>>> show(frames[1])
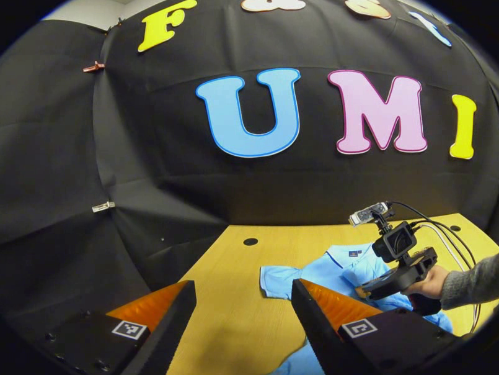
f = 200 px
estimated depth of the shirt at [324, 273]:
470mm
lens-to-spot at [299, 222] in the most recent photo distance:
757mm
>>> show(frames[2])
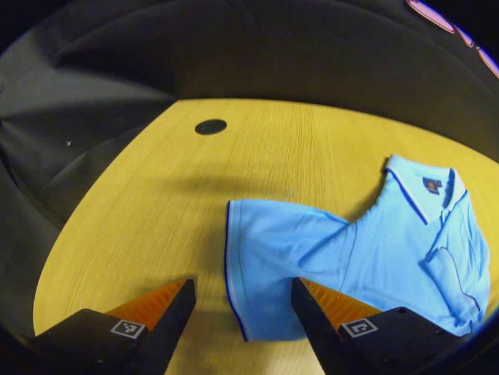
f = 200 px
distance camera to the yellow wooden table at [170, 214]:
189mm
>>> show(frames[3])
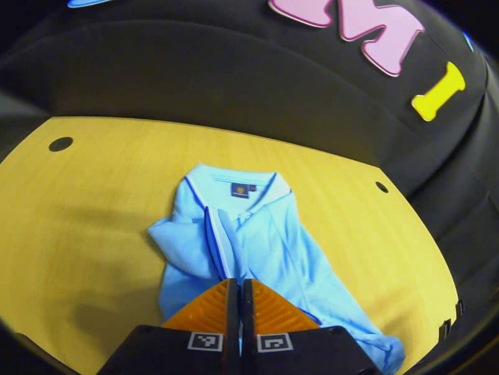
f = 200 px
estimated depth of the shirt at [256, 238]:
248mm
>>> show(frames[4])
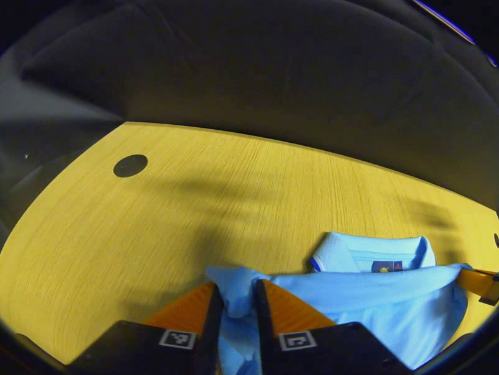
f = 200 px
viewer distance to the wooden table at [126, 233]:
169mm
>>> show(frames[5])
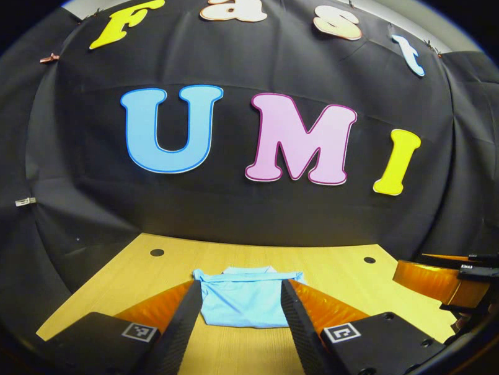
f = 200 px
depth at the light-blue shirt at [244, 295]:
475mm
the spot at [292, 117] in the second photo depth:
326mm
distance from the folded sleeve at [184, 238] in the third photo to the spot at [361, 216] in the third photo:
349mm
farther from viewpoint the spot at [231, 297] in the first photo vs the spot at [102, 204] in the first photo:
the spot at [102, 204] in the first photo
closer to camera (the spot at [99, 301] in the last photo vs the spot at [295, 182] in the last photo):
the spot at [99, 301] in the last photo
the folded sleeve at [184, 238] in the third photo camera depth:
193mm
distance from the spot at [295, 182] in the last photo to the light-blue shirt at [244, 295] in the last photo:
431mm
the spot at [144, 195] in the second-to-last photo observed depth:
209mm
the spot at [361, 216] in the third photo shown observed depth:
365mm
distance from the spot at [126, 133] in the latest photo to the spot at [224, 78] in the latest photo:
388mm
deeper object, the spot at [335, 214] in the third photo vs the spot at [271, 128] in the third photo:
the spot at [271, 128] in the third photo
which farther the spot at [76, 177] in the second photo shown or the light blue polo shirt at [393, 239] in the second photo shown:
the spot at [76, 177] in the second photo shown
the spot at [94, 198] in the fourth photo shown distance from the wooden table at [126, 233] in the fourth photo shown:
87mm
